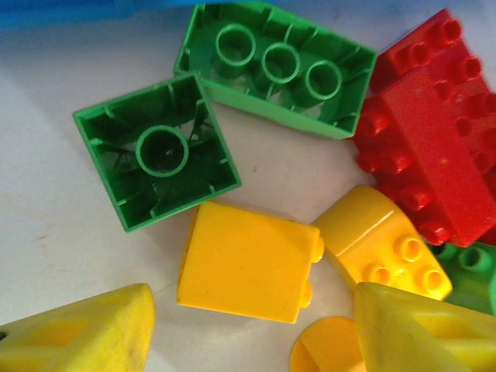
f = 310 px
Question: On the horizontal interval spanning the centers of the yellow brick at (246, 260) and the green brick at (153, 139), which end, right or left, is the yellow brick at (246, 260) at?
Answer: right

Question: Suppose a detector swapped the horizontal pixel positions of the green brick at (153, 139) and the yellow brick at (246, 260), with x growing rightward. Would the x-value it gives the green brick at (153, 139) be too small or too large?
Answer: too large

